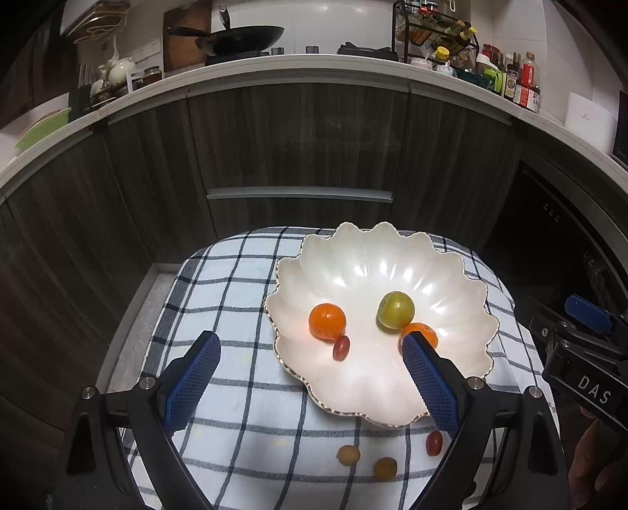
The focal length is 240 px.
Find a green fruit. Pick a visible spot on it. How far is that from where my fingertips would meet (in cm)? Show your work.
Where the fingertips would meet: pixel (310, 330), depth ≈ 13.1 cm
Green fruit: pixel (395, 312), depth ≈ 26.9 cm
Forward = object depth − fingertip depth = 26.9 − 13.1 = 13.8 cm
Right of the fingertips ≈ 10.0 cm
Down from the fingertips ≈ 1.8 cm
Total distance = √(forward² + right² + down²) = √(13.8² + 10.0² + 1.8²) = 17.1 cm
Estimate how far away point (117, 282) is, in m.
0.692
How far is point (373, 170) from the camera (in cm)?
62.4
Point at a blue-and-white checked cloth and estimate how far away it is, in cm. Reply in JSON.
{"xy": [258, 447], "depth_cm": 19.6}
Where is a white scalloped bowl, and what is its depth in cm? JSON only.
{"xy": [349, 270], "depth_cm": 35.3}
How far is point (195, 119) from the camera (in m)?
0.519
